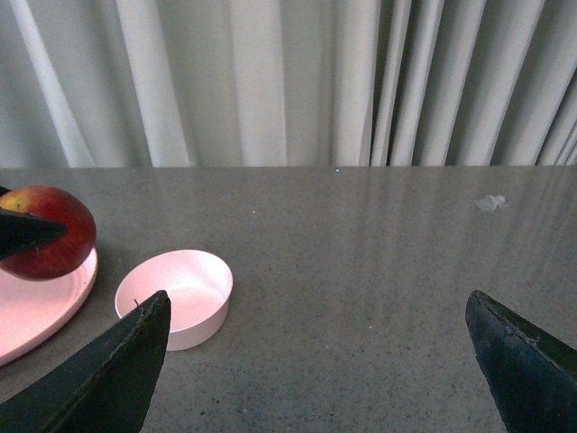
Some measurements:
camera distance the spot at pixel (480, 152) minus the spot at pixel (537, 380) (cm) = 62.1
depth of the spot at pixel (340, 169) (cm) = 73.0
real distance the spot at pixel (537, 380) to the spot at pixel (71, 176) (cm) = 80.6
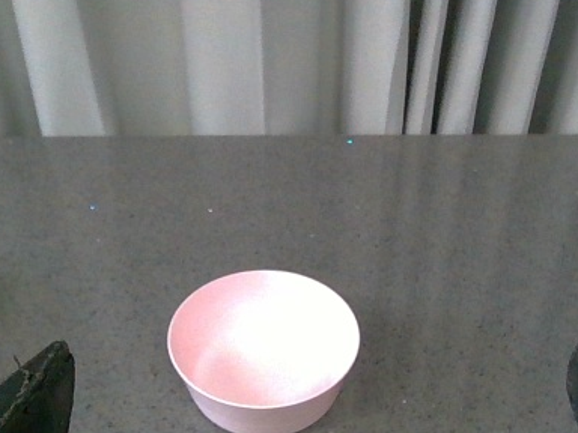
camera distance the spot at pixel (179, 122) minus the spot at pixel (66, 2) (cm) = 11.4
depth of the spot at pixel (303, 75) (cm) = 69.8
real distance the spot at pixel (103, 287) to the spot at pixel (529, 149) (cm) = 51.0
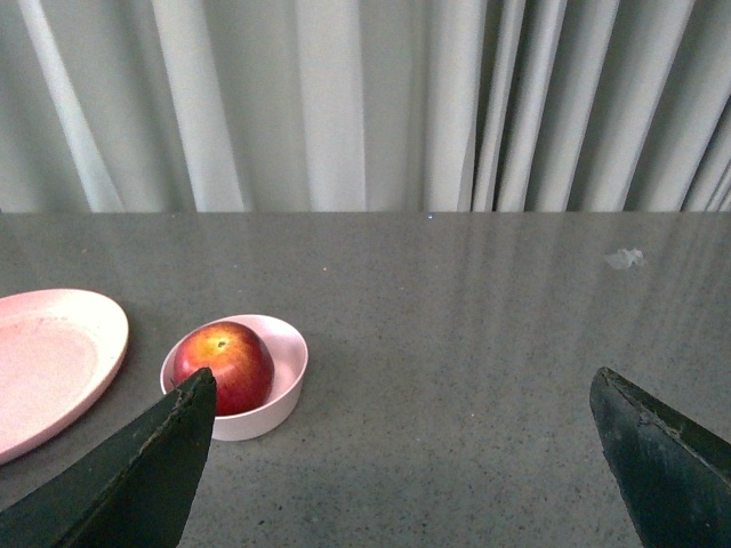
depth of the spot at pixel (312, 421) (cm) = 38.1
real distance the spot at pixel (313, 186) to the spot at pixel (420, 464) (cm) = 48.8
